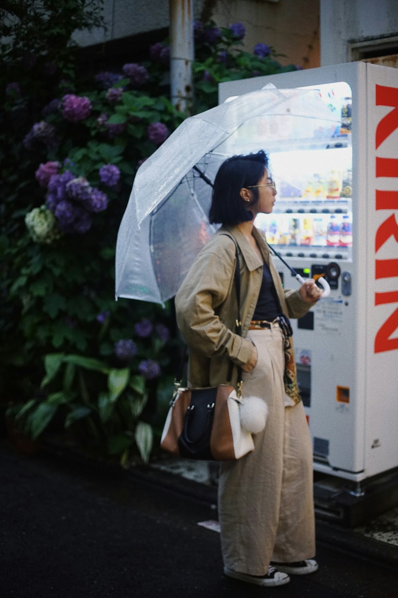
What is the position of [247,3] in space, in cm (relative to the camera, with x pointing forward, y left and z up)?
(622, -42, 255)

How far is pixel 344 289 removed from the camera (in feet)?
13.9

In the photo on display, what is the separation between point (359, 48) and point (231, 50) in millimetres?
1426

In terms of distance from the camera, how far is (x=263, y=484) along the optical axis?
346 centimetres

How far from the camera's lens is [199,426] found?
11.1 ft

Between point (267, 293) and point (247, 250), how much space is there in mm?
261

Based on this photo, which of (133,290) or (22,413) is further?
(22,413)

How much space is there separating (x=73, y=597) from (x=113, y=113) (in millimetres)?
3438

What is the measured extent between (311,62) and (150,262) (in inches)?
146

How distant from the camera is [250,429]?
331 cm

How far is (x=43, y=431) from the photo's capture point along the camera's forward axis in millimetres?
6113

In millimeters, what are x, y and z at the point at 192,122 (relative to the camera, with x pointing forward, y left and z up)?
(3311, 30, 812)

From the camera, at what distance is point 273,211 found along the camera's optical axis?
15.4 feet

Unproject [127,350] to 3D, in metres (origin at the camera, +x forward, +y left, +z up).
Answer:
(5.34, 0.53, -0.38)

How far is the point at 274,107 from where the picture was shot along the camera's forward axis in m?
3.43

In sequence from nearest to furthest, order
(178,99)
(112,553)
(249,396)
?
(249,396), (112,553), (178,99)

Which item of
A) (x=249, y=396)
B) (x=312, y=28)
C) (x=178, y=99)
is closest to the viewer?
(x=249, y=396)

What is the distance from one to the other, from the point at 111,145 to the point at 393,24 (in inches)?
84.5

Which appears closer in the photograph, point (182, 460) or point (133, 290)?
point (133, 290)

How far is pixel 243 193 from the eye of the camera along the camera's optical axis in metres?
3.49

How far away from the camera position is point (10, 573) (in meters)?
3.76

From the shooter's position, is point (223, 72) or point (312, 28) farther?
point (312, 28)

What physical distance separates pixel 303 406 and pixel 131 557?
128 cm
